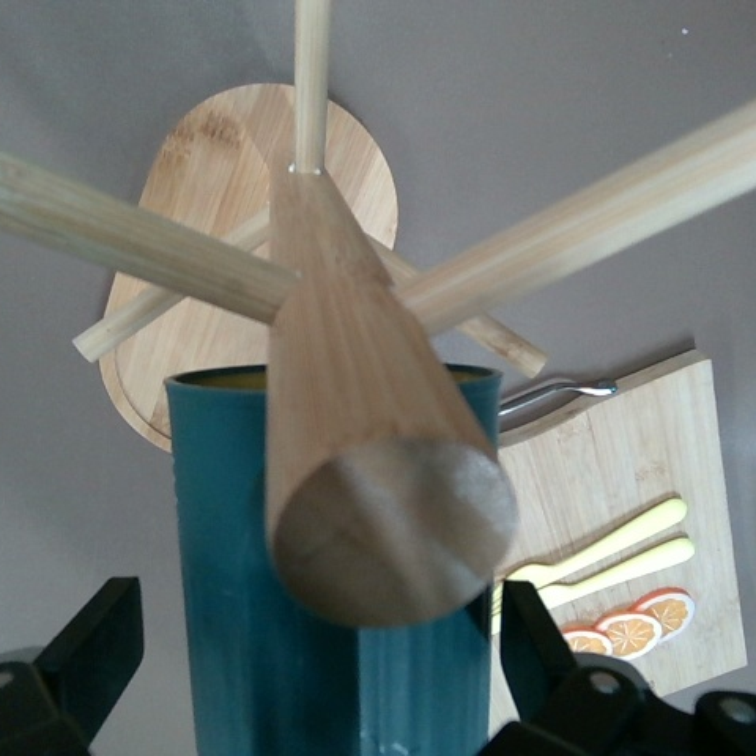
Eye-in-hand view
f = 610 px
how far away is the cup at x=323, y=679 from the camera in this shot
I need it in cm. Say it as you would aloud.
Ten centimetres

